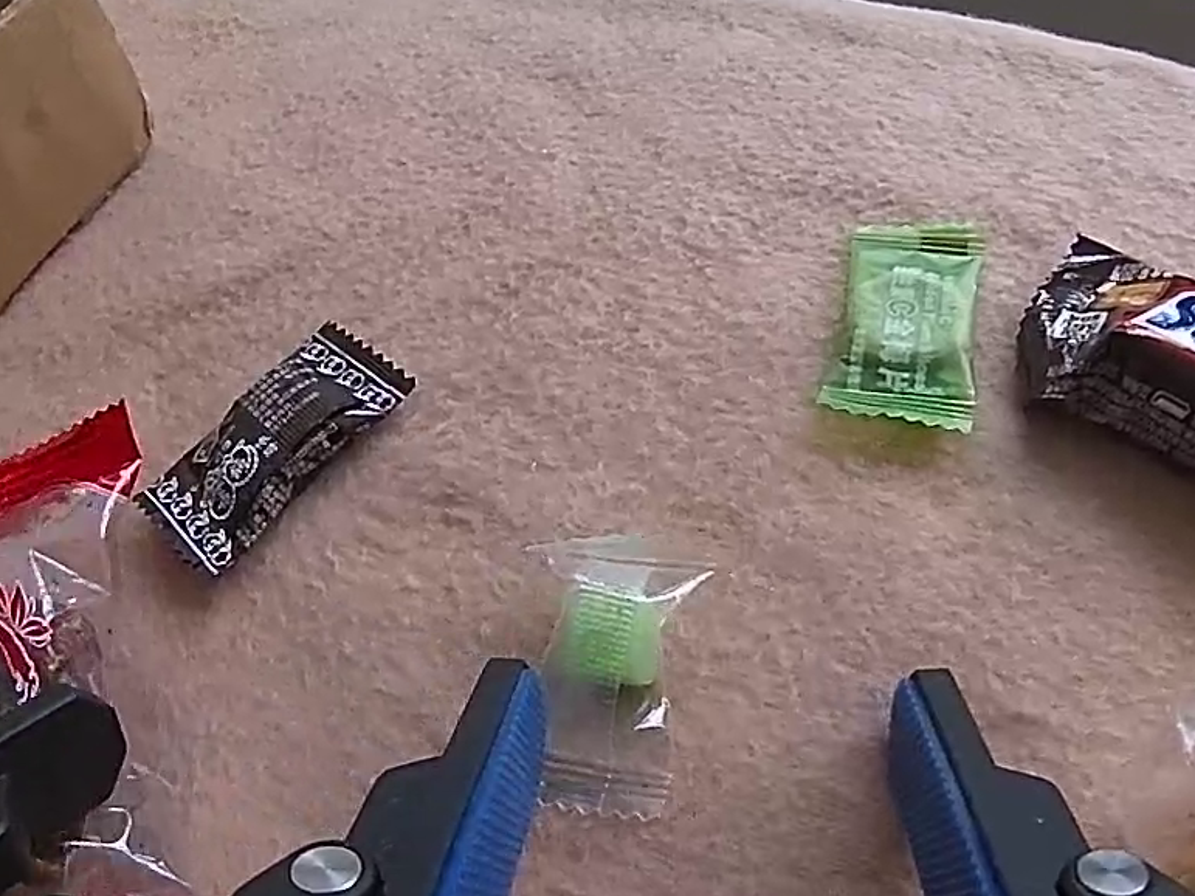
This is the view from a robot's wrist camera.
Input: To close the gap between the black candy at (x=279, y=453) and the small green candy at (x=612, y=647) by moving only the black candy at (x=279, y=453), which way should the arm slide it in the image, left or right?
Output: right
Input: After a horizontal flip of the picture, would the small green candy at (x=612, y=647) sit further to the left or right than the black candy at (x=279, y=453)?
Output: left
